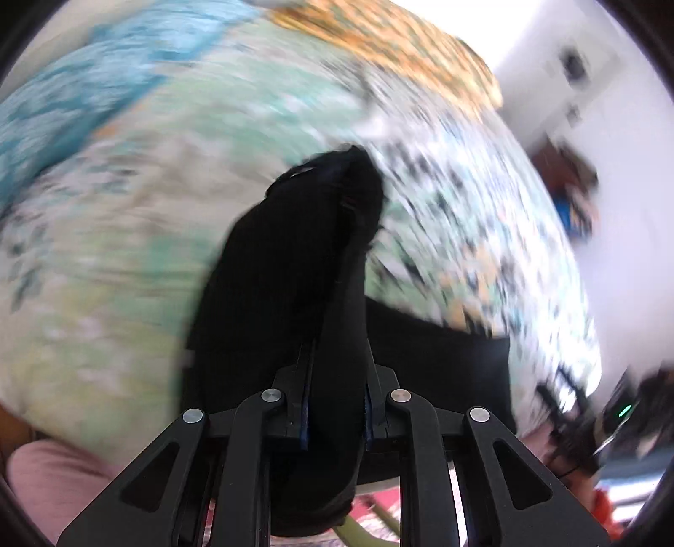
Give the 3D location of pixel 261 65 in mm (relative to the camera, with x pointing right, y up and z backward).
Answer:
(-187, 557, -490)

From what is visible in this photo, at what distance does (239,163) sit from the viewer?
34.8 centimetres

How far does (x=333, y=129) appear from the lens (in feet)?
1.484

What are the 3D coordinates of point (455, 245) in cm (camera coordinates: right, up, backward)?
(21.9, 5.8, -43.0)

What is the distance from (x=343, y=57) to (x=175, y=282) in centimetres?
94.4

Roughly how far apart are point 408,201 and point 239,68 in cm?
52.9

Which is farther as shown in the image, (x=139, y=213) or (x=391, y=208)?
(x=391, y=208)

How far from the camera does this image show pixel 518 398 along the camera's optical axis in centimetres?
33.0

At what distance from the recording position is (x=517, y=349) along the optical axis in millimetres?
378

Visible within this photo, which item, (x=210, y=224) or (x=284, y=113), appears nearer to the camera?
(x=210, y=224)

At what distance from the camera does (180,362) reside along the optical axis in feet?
0.714

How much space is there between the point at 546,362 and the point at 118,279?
75.0 cm

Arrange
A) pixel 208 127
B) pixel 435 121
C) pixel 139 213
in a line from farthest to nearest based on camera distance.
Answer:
1. pixel 435 121
2. pixel 208 127
3. pixel 139 213

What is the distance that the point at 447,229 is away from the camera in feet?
1.452

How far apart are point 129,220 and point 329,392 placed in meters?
0.331

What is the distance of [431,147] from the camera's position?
548mm

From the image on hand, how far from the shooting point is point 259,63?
1.608 ft
